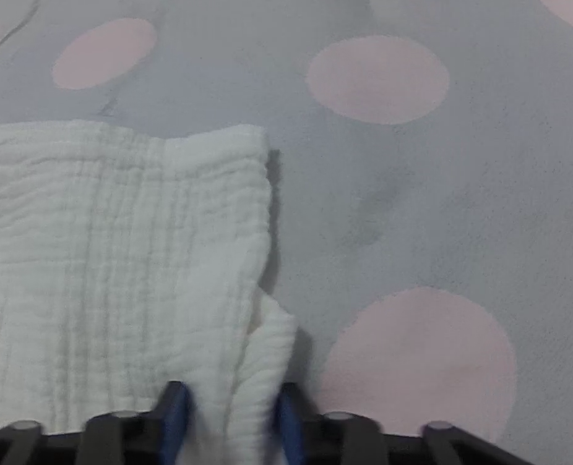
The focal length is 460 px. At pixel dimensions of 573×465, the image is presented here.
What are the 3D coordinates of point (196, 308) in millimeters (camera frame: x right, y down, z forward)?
(-28, 24, 144)

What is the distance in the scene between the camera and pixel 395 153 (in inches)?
7.89

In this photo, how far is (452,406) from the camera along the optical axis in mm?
146

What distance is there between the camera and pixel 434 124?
0.676 feet

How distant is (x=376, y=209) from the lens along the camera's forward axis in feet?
0.62

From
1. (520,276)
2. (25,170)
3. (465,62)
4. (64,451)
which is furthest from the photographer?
(465,62)

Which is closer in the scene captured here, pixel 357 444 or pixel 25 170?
pixel 357 444

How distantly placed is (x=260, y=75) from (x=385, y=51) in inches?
2.72

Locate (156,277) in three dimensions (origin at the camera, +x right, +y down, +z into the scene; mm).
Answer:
(-44, 15, 152)

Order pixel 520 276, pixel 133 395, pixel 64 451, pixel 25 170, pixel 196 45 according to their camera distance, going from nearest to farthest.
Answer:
pixel 64 451
pixel 133 395
pixel 520 276
pixel 25 170
pixel 196 45

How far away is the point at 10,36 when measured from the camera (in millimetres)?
315

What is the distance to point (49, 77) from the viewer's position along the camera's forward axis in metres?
0.27

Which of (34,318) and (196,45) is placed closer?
(34,318)

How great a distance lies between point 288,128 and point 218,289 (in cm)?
9.9

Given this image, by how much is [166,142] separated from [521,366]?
6.46 inches

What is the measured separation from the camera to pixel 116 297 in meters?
0.15

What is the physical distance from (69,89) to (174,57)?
70 millimetres

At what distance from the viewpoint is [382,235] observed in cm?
18.2

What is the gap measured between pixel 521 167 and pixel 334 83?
0.10 metres

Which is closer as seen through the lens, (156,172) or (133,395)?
(133,395)

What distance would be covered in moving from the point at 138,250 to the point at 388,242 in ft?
0.31

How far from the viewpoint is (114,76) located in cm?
25.6

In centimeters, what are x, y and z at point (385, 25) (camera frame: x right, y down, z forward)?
(5.9, -12.1, 24.7)
